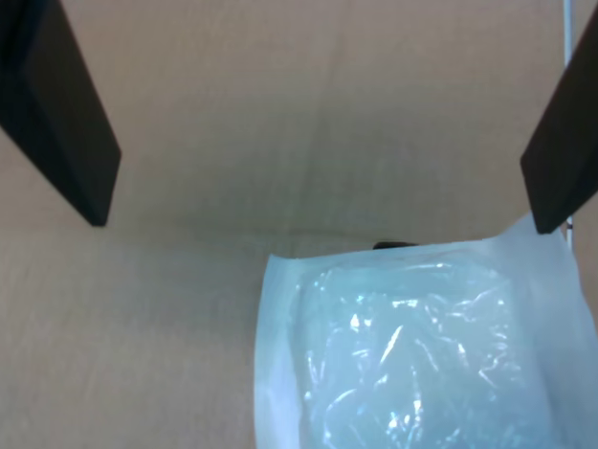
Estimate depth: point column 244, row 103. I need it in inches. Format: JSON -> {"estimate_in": 8.0}
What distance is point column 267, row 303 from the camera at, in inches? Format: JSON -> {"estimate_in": 6.5}
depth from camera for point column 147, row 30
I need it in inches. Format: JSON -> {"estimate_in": 9.0}
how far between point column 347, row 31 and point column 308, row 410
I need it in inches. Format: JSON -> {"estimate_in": 5.2}
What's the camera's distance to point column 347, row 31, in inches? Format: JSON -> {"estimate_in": 8.3}
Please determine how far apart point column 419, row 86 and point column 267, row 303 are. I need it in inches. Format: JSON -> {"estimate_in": 3.5}
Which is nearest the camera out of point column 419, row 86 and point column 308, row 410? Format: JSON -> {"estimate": "point column 308, row 410"}
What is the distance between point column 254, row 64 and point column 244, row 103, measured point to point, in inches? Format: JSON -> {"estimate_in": 0.7}
